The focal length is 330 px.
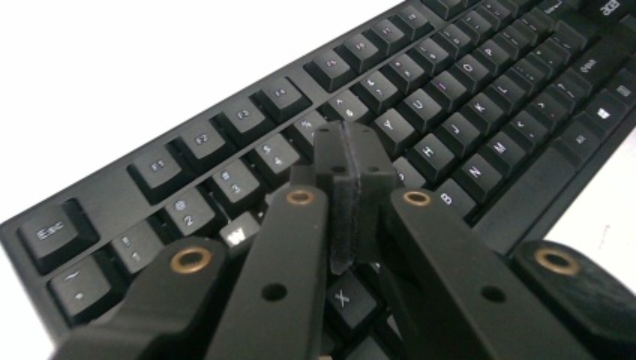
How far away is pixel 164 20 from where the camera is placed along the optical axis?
0.582ft

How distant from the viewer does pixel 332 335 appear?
0.10 m

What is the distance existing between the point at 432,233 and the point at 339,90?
9.4cm

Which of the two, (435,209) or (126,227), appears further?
(126,227)

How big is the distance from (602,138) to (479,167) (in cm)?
7.0

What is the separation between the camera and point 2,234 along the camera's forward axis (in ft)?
0.34

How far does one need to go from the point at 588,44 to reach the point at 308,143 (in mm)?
176

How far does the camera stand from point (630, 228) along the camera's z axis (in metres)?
0.15

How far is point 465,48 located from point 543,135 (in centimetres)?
5.7

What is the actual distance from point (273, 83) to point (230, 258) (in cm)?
9.5

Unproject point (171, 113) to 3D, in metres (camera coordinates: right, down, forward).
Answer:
(-0.068, -0.031, 0.151)

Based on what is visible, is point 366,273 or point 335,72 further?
point 335,72

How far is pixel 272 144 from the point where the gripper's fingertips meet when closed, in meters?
0.03

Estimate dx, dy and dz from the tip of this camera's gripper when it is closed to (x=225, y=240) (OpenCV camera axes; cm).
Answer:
(-3.6, 2.5, 0.1)

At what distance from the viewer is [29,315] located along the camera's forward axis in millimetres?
111

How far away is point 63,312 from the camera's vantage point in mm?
97

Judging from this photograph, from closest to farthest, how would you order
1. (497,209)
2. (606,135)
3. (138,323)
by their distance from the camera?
(138,323), (497,209), (606,135)

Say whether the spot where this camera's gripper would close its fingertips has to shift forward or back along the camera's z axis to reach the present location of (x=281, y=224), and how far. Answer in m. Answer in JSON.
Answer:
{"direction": "back", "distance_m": 0.038}

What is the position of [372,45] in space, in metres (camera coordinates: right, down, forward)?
(0.026, -0.064, 0.155)

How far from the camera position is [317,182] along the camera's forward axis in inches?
3.28

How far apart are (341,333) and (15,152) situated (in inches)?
5.88

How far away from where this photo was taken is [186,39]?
0.567ft

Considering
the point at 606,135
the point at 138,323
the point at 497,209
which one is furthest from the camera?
the point at 606,135

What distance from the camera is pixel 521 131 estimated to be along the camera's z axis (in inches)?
5.74

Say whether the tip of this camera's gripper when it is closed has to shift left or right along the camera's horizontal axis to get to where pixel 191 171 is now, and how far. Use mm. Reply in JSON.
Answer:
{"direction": "left", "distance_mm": 52}

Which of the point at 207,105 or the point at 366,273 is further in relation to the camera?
the point at 207,105

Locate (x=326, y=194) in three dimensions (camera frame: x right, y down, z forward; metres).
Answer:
(0.002, 0.004, 0.082)
